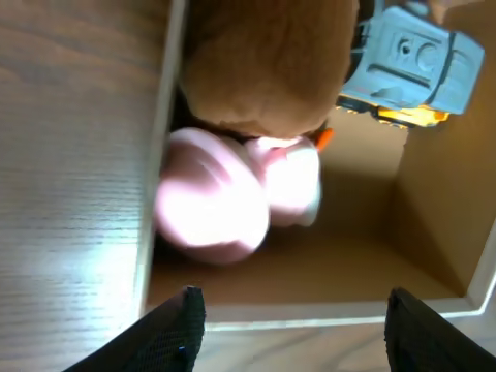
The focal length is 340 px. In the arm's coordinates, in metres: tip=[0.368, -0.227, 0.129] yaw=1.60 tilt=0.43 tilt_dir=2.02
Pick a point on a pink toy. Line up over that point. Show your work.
Pink toy: at (230, 196)
Going straight down, the gripper lands at: (233, 226)
Gap right in the image ~ 0.000 m
Gap up in the image ~ 0.013 m
Image right, in the arm's axes = (cos(yaw), sin(yaw)) = (cos(1.60), sin(1.60)) = (-0.029, 1.000)
Image up, in the arm's axes = (-sin(yaw), cos(yaw)) = (-1.000, -0.029)
Move = gap right * image right + gap up * image up = 0.000 * (-0.029, 1.000) + 0.013 * (-1.000, -0.029) = (-0.013, 0.000) m
New position = tip + move = (0.368, -0.227) + (-0.013, 0.000) = (0.355, -0.227) m
Length of the move = sqrt((-0.013)**2 + 0.000**2) = 0.013 m
Already lined up (within 0.02 m)? 0.013 < 0.02, so yes
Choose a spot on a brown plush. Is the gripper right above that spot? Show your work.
Brown plush: at (265, 62)
Going straight down, the gripper lands at: (233, 226)
Gap right in the image ~ 0.014 m
Gap up in the image ~ 0.068 m
Image right, in the arm's axes = (cos(yaw), sin(yaw)) = (cos(1.60), sin(1.60)) = (-0.029, 1.000)
Image up, in the arm's axes = (-sin(yaw), cos(yaw)) = (-1.000, -0.029)
Move = gap right * image right + gap up * image up = 0.014 * (-0.029, 1.000) + 0.068 * (-1.000, -0.029) = (-0.068, 0.012) m
New position = tip + move = (0.368, -0.227) + (-0.068, 0.012) = (0.300, -0.215) m
Length of the move = sqrt((-0.068)**2 + 0.012**2) = 0.069 m
Lined up (within 0.02 m)? 0.069 >= 0.02, so no
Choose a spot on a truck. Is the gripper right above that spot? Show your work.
Truck: at (409, 67)
Going straight down, the gripper lands at: (233, 226)
Gap right in the image ~ 0.092 m
Gap up in the image ~ 0.069 m
Image right, in the arm's axes = (cos(yaw), sin(yaw)) = (cos(1.60), sin(1.60)) = (-0.029, 1.000)
Image up, in the arm's axes = (-sin(yaw), cos(yaw)) = (-1.000, -0.029)
Move = gap right * image right + gap up * image up = 0.092 * (-0.029, 1.000) + 0.069 * (-1.000, -0.029) = (-0.072, 0.090) m
New position = tip + move = (0.368, -0.227) + (-0.072, 0.090) = (0.296, -0.137) m
Length of the move = sqrt((-0.072)**2 + 0.090**2) = 0.115 m
Lined up (within 0.02 m)? 0.115 >= 0.02, so no
